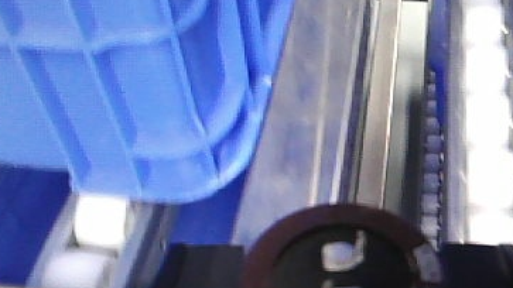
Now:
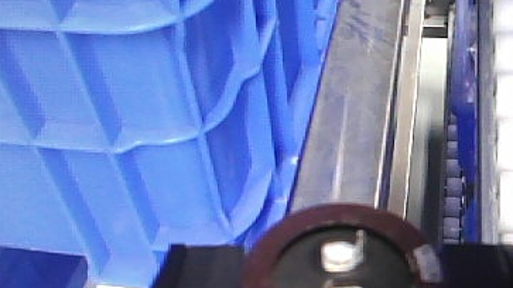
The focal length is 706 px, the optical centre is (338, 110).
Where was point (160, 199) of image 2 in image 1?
[137, 103]
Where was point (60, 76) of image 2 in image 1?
out of view
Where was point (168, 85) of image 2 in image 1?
out of view
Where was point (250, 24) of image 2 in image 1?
out of view
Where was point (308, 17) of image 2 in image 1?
out of view
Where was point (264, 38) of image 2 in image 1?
out of view
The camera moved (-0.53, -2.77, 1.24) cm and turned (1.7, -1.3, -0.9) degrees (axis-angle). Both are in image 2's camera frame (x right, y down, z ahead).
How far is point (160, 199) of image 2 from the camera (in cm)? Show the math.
Match in image 1: (137, 103)
Lens distortion: small
With the camera's turn undone = (137, 103) rotated by (-1.7, 1.3, 0.9) degrees = (154, 121)
Parallax in y = 121 - 199 = -78 px
Pixels from centre = 121 - 110 = 11 px
Depth = (focal length * move down - pixels from centre * move ahead) / parallax = (706 * (-2.77) - 11 * 1.24) / (-78) = (-1955.62 - 13.64) / (-78) = -1969.26 / (-78) = 25.2 cm
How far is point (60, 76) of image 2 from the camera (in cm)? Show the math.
Match in image 1: out of view, so can't triangulate
Estimated depth: about 21.0 cm
